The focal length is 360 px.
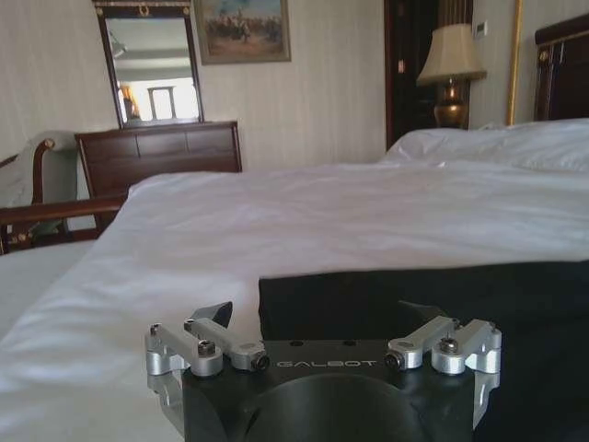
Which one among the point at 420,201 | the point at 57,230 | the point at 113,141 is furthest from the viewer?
the point at 57,230

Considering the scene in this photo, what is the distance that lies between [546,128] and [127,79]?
2944 millimetres

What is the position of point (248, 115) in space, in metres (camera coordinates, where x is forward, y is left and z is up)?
(3.286, 0.429, 0.999)

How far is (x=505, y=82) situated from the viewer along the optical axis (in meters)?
2.23

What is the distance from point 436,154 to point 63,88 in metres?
2.88

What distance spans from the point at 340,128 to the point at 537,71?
5.969ft

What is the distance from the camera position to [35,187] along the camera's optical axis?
229.7cm

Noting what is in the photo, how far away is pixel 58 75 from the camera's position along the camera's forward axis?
9.201 feet

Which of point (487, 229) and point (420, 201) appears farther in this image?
point (420, 201)

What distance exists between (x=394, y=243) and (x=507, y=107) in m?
2.28

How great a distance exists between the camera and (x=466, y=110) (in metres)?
2.42

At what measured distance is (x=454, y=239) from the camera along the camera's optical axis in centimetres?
47.2

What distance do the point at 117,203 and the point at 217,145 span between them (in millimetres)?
1596

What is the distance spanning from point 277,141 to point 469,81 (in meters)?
1.66

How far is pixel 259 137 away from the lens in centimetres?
335.5

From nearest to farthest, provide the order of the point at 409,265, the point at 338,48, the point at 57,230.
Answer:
the point at 409,265 → the point at 57,230 → the point at 338,48

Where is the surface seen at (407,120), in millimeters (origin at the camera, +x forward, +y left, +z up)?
(3551, -1084, 1036)

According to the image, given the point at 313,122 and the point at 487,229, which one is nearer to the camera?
the point at 487,229

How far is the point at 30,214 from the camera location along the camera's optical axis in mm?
1268

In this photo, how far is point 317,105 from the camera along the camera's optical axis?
3.45 m

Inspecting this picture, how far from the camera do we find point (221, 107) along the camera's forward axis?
10.507 feet

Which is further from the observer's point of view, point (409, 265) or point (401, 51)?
point (401, 51)

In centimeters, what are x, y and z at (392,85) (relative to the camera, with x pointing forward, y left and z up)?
(349.2, -92.5, 135.7)
